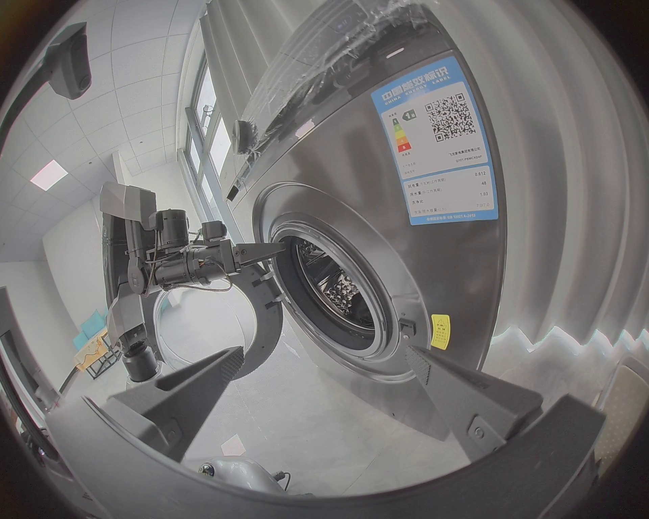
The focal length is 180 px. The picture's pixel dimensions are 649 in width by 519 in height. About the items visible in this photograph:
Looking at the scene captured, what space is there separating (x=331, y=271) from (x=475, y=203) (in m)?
0.582

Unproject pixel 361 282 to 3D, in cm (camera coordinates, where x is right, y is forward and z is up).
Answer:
(4.8, 22.8, -3.1)

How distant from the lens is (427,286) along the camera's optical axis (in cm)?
15.2

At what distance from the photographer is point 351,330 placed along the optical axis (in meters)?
0.437

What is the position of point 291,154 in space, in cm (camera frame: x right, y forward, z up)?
(-4.1, 19.2, 12.7)

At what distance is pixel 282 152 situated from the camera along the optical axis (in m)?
0.199

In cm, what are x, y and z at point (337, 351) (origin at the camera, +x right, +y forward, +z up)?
(3.4, 44.3, -25.2)

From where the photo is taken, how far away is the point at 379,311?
0.228m

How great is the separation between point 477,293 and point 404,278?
0.073 metres

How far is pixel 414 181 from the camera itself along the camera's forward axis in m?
0.116

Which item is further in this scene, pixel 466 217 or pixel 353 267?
pixel 353 267

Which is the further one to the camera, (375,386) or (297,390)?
(297,390)

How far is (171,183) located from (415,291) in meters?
4.473

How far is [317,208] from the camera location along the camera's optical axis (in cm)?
22.0

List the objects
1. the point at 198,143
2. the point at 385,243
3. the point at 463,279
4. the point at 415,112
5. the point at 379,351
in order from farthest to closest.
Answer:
the point at 198,143 > the point at 379,351 > the point at 385,243 > the point at 463,279 > the point at 415,112

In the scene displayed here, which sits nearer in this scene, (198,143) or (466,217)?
(466,217)

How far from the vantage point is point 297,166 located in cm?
19.6

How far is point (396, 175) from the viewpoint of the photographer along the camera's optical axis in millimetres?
123

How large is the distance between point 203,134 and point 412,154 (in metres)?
3.013

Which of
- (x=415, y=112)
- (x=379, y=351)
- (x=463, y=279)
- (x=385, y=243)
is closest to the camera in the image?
(x=415, y=112)

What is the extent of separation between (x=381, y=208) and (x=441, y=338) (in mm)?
155

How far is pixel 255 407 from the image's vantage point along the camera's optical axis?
1.883ft

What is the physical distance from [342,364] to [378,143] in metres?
0.489
